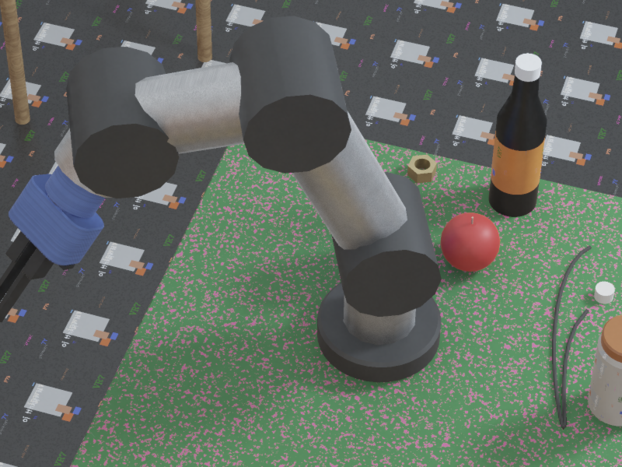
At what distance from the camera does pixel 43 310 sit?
3.57m

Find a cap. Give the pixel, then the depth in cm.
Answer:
(604, 293), 245.9 cm

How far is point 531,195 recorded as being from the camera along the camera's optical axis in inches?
100.16

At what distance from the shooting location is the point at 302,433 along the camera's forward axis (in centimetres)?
233.0

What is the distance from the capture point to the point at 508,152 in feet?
8.16

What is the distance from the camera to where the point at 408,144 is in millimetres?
3857

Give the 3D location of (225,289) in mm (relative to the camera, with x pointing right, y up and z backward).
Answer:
(-103, -67, -2476)

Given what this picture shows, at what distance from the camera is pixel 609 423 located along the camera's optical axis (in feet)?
7.66

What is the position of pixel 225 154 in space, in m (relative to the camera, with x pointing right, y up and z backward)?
(-0.108, 0.100, -2.632)

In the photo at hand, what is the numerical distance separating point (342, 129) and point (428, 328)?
38.6 centimetres

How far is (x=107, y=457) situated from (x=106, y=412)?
0.206 ft

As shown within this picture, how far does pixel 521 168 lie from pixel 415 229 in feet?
0.92

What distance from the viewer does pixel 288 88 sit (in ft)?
6.73

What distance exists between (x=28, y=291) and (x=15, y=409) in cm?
25.9

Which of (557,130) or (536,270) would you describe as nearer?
(536,270)

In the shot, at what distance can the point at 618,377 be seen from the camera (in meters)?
2.27

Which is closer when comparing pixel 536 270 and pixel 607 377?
pixel 607 377
